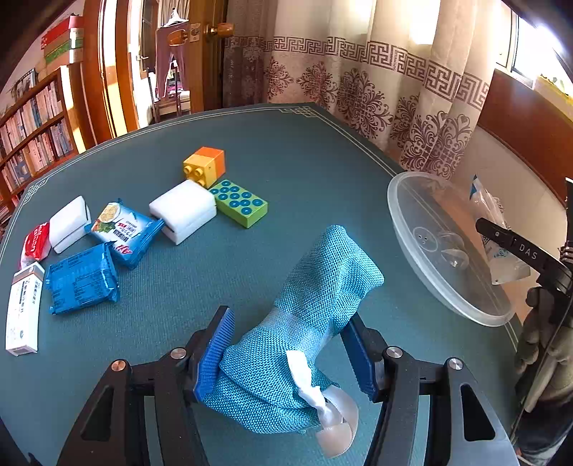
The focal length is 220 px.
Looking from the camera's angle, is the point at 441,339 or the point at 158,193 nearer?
the point at 441,339

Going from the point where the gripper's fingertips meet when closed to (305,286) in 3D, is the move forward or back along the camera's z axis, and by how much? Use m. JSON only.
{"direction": "back", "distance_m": 0.032}

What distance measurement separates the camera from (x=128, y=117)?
1.50 meters

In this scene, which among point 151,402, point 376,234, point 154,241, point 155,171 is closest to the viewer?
point 151,402

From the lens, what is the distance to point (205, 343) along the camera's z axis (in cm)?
8.1

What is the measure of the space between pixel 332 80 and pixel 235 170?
0.34 meters

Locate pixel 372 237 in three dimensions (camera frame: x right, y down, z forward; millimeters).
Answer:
(89, -15, 219)

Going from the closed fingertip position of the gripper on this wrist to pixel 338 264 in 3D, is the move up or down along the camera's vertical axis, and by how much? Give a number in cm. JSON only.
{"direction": "up", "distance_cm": 2.9}

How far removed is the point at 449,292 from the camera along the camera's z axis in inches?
5.66

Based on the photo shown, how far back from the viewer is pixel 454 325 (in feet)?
0.54

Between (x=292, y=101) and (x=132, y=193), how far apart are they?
0.55 meters

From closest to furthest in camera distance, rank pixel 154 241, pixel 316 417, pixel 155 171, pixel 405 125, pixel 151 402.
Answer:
pixel 316 417, pixel 151 402, pixel 154 241, pixel 155 171, pixel 405 125

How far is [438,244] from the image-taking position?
223mm

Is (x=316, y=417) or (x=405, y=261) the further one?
(x=405, y=261)

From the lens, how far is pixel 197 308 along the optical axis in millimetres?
156

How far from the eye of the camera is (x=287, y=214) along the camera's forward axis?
0.738 feet

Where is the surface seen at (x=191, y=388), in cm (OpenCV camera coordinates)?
(-3.4, 4.7, 6.1)

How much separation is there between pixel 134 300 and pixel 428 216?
34.4 cm

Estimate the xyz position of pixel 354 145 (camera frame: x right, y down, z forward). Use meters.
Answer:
(0.118, -0.188, 0.345)

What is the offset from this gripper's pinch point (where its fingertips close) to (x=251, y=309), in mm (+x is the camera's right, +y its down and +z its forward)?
(-27, 9, 31)

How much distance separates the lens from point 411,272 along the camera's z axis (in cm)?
19.7

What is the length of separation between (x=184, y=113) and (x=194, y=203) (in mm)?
3365

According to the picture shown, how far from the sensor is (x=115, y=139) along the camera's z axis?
31.7 cm

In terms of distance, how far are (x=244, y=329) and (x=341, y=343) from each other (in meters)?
0.07

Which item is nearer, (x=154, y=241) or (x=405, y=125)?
(x=154, y=241)

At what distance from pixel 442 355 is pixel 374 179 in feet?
0.79

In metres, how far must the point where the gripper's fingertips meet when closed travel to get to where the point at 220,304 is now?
0.06
